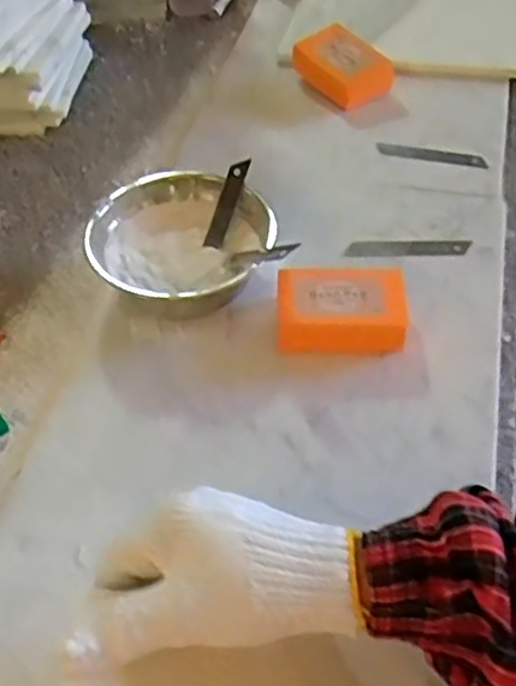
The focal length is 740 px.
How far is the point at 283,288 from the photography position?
56.4cm

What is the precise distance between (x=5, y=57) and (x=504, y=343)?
55.2cm

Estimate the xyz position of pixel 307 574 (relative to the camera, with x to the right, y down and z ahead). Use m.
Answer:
(0.021, 0.099, 0.315)

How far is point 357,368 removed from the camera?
538mm

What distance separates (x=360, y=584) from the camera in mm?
315

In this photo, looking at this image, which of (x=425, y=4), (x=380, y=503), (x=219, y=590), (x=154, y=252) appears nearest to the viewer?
(x=219, y=590)

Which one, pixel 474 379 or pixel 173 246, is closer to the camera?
pixel 474 379

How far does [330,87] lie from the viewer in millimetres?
781

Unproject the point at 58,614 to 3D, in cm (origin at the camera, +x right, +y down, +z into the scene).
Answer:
(-11.6, 15.9, 41.8)

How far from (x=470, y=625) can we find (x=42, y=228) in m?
0.519

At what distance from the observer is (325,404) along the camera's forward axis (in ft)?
1.717

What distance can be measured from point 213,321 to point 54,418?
0.142 metres

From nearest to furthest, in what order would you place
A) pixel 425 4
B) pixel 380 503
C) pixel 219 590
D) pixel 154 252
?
1. pixel 219 590
2. pixel 380 503
3. pixel 154 252
4. pixel 425 4

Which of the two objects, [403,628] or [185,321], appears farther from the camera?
[185,321]

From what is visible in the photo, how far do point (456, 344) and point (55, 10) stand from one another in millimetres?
569

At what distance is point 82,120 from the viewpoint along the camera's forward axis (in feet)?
2.653

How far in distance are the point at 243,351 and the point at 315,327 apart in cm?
5.7

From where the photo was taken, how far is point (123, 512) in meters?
0.461

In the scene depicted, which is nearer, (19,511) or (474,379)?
(19,511)

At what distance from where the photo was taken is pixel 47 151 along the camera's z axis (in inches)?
30.23

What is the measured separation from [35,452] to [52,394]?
0.051 m

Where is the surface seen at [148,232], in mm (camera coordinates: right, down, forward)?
(-92, -93, 615)

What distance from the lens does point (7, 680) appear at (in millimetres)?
397
